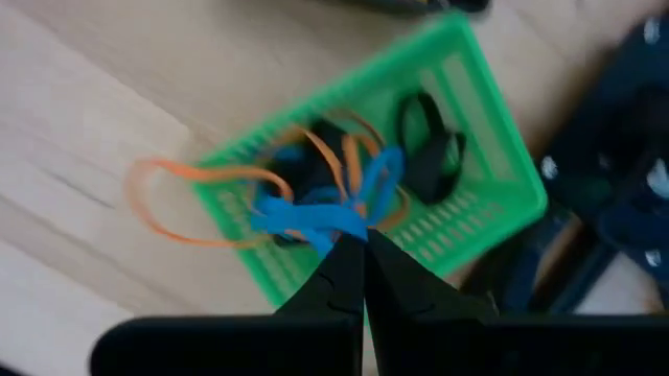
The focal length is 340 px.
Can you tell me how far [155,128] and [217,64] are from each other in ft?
0.177

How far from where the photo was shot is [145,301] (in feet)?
0.708

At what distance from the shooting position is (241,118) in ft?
0.685

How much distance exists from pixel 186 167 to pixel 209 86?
7.4 centimetres

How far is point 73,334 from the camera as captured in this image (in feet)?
0.698

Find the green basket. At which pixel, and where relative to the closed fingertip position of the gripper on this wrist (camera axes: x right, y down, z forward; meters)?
(491, 157), offset (0.082, -0.036, 0.088)

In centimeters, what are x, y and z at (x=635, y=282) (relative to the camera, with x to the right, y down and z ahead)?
(23.8, 7.6, 26.5)

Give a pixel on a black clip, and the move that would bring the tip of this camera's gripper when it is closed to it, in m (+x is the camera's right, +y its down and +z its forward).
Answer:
[429,157], offset (0.045, -0.036, 0.088)

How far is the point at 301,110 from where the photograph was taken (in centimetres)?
15.8

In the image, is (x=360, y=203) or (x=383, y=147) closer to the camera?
(x=360, y=203)

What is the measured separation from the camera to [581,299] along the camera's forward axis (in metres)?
0.237

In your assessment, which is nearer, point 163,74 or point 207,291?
point 163,74

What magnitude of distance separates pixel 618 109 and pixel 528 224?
0.093 m

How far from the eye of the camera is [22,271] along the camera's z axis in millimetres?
203

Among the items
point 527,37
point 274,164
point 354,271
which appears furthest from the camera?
point 527,37

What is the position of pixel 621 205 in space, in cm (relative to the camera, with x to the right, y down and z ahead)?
(18.6, 1.2, 21.7)

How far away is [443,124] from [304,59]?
0.311 ft

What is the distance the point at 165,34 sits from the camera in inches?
7.73

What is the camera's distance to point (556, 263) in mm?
244
